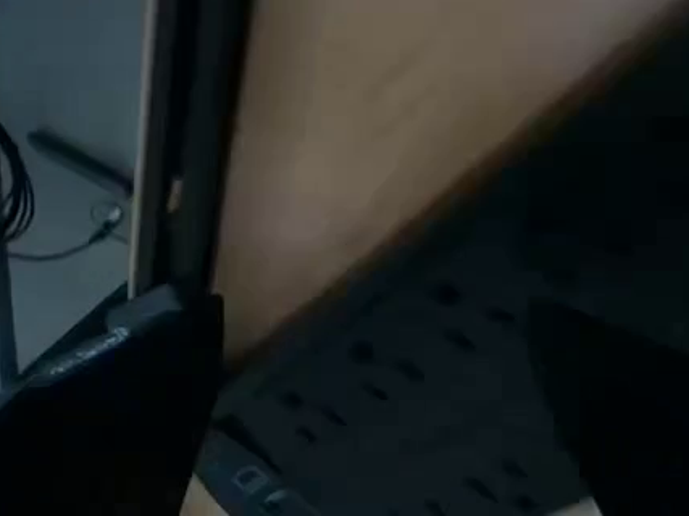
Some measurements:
What's the image-vertical offset of the strip located at (418, 403) from the gripper's line in the wrist camera (cm)? Digits only. Use signs: + is up.
=> -4.9
Quick one: depth of the strip located at (418, 403) (cm)? Digits only.
=> 16.0
On which side, left or right, of the fingers is the strip located at (418, 403)?
=> right
